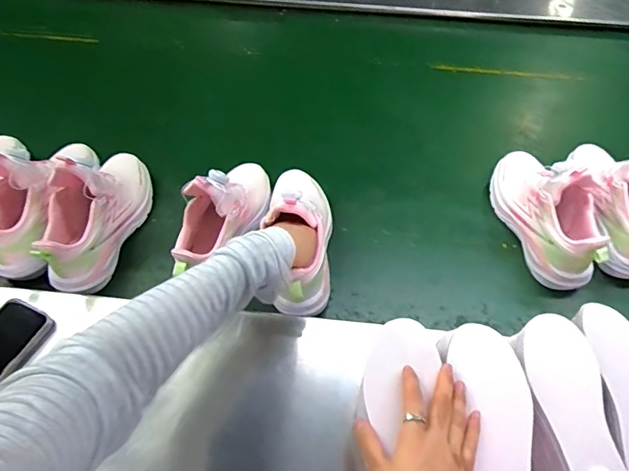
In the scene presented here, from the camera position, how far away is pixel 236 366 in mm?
597

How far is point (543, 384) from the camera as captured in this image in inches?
18.36

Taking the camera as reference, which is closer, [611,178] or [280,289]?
[280,289]

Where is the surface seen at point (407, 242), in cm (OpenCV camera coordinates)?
(14.9, 1.2, 71.1)

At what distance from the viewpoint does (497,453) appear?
1.370 ft

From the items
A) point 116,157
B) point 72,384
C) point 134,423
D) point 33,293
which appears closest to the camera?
point 72,384

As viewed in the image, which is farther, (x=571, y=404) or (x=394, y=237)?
(x=394, y=237)

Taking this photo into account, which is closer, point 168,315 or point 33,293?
point 168,315

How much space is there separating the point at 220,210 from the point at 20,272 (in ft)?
1.061

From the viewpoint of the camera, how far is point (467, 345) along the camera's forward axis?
47.9 cm

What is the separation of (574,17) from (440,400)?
3.560ft

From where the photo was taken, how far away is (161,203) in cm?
72.8

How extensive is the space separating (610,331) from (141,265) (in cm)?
63.5

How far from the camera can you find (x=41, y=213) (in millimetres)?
630

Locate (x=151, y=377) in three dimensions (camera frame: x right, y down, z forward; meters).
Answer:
(-0.150, 0.130, 0.409)

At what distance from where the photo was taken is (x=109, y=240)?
641 mm

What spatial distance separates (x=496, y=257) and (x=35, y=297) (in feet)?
2.241

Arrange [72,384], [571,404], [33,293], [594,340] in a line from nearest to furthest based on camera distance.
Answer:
[72,384]
[571,404]
[594,340]
[33,293]

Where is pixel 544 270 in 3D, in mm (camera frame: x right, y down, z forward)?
(337, 52, 652)

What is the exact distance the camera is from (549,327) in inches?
19.63

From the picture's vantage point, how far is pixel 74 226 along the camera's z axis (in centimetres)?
64.8

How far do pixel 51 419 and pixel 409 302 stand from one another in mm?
473

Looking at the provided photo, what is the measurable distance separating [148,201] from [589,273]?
0.683m
